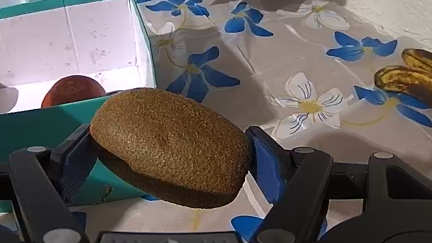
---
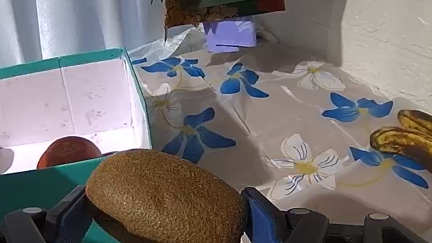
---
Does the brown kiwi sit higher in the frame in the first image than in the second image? yes
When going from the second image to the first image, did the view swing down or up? down
